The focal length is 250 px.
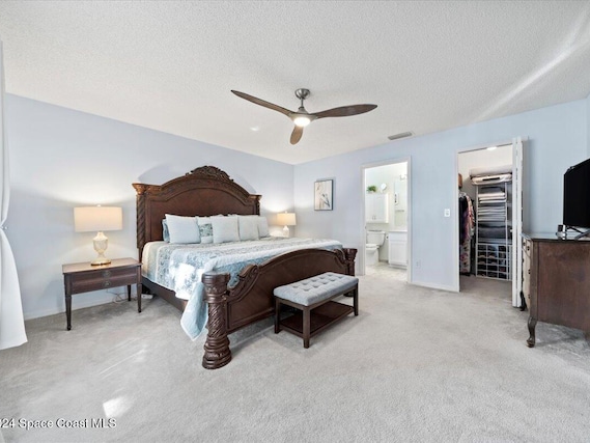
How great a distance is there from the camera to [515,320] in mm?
2547

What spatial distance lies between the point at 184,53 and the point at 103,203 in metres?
2.37

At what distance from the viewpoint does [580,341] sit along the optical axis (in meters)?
2.05

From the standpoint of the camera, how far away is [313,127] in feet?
11.8

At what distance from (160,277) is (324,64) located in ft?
9.13

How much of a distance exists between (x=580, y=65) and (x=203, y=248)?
4016 mm

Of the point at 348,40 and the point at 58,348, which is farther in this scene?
the point at 58,348

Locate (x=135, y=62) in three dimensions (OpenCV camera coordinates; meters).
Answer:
(-1.34, -1.35, 2.21)

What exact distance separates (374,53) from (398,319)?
255cm

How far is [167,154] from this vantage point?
3.99m

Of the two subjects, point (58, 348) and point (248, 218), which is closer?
point (58, 348)

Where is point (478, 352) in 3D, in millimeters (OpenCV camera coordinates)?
(1496, 1060, 1965)

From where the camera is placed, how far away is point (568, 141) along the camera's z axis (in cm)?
279

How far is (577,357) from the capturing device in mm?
1830

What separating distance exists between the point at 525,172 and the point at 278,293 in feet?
11.2

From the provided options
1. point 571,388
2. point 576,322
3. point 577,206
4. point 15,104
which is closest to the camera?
point 571,388

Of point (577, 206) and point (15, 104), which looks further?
point (15, 104)

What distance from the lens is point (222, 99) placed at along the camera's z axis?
2.81 metres

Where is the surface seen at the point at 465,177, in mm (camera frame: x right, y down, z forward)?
(3459, -882, 4916)

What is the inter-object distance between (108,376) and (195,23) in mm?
2531

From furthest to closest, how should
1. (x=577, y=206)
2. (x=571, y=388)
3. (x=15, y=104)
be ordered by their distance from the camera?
(x=15, y=104) > (x=577, y=206) > (x=571, y=388)

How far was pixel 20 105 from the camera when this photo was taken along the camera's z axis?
9.55 ft

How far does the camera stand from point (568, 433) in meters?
1.21
